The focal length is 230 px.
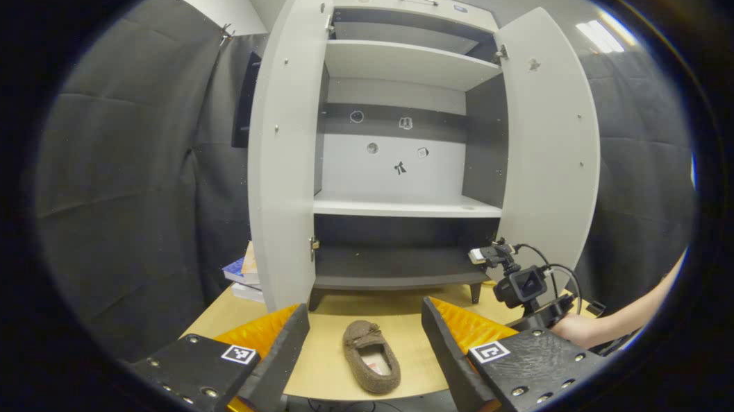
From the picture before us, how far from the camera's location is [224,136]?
3.089 ft

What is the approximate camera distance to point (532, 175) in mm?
383

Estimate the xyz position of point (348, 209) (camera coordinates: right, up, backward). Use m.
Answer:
(-0.040, -0.010, -0.477)

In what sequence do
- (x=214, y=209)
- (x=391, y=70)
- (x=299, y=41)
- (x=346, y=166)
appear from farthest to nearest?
(x=214, y=209) > (x=346, y=166) > (x=391, y=70) > (x=299, y=41)

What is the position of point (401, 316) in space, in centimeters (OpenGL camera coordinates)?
(9.2, -33.4, -51.7)

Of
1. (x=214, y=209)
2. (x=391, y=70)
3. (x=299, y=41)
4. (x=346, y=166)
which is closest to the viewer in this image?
(x=299, y=41)

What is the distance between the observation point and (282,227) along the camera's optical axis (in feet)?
0.91

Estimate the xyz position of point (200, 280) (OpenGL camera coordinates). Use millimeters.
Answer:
(-888, -479, -882)

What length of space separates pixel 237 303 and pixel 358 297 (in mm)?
370

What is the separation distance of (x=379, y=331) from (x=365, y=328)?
0.03 m

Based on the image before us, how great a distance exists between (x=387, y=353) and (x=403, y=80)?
2.943 ft

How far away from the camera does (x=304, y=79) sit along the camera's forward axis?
29.4 cm

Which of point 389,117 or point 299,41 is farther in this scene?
point 389,117

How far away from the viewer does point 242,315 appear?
1.559 ft

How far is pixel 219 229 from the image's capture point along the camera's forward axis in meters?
0.98

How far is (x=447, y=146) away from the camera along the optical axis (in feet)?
2.48

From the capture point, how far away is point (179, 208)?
0.79 m

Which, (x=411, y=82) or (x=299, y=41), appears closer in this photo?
(x=299, y=41)

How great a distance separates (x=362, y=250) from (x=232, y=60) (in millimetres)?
1408

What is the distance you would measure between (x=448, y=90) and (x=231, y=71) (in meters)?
1.19

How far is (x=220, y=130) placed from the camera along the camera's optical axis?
36.52 inches

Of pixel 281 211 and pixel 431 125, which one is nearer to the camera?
pixel 281 211

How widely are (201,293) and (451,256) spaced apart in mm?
1232
